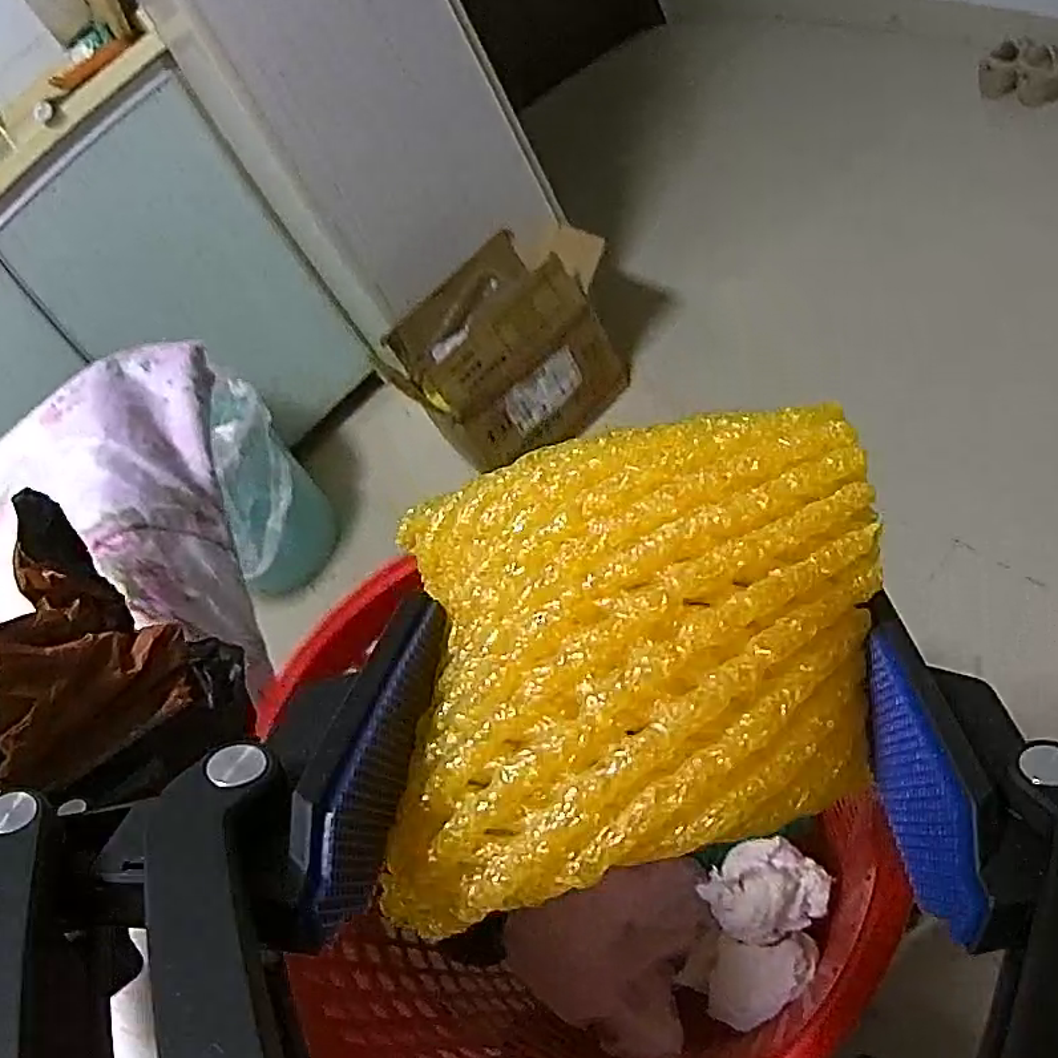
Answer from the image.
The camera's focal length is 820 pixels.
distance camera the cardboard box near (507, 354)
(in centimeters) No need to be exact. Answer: 109
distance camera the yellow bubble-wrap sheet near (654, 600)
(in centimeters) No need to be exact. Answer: 10
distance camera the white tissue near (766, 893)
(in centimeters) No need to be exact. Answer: 25
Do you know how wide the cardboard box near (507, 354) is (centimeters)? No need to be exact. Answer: 29
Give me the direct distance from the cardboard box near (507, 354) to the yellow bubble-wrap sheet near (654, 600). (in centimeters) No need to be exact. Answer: 101
